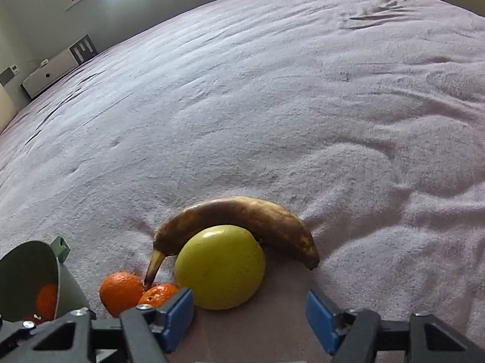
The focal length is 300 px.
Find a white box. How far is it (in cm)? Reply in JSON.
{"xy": [49, 71], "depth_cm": 150.9}
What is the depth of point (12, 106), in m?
1.315
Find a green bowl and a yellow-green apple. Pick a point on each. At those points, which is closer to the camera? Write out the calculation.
Green bowl: pixel (23, 277), depth ≈ 28.4 cm
Yellow-green apple: pixel (221, 267), depth ≈ 21.5 cm
Compare the depths: 21.5 < 28.4
Closer: yellow-green apple
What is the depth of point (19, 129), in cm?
101.2
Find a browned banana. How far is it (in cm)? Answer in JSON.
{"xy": [239, 219], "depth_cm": 24.6}
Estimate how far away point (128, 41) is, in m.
1.228
